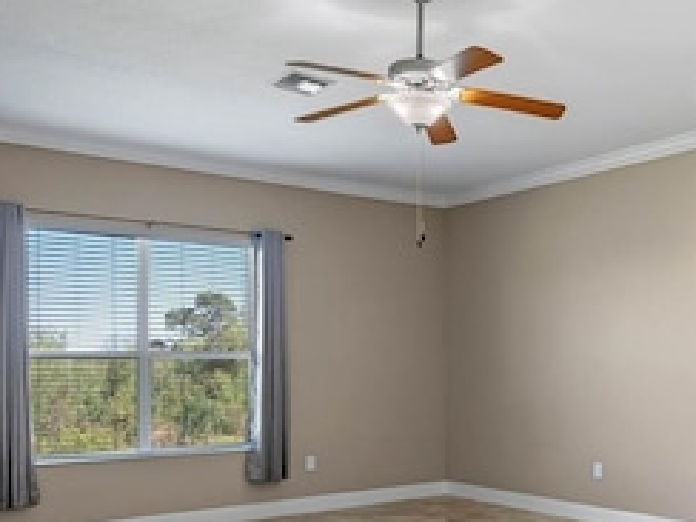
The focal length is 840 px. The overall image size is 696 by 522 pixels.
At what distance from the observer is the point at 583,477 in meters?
6.52

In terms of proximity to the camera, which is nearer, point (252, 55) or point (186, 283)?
point (252, 55)

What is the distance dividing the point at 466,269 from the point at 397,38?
3.92 metres

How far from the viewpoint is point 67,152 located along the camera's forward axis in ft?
21.4

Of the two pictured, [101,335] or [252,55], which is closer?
[252,55]

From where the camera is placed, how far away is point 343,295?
7632 millimetres

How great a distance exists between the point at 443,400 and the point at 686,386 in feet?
9.19

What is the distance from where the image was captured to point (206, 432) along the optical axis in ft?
22.7

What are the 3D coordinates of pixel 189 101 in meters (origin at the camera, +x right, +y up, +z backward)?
(-0.93, 0.95, -5.51)

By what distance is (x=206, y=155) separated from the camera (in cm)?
687

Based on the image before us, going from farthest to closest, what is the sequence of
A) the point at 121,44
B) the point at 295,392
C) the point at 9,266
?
the point at 295,392 > the point at 9,266 > the point at 121,44

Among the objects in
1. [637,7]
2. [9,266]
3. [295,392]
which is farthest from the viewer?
[295,392]

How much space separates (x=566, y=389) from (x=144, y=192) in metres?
3.69

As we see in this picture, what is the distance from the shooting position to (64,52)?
15.7 ft

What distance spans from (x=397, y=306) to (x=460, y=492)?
187cm

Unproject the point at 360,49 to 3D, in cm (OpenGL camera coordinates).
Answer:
(10, 106, -451)

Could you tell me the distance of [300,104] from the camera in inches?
217

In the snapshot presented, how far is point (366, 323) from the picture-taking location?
25.4 feet

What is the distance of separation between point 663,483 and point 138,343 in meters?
4.13

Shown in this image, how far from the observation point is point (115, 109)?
575cm

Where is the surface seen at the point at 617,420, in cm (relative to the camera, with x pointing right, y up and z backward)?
(212, -125, -627)

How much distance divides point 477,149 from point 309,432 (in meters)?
2.80

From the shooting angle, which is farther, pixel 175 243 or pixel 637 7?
pixel 175 243
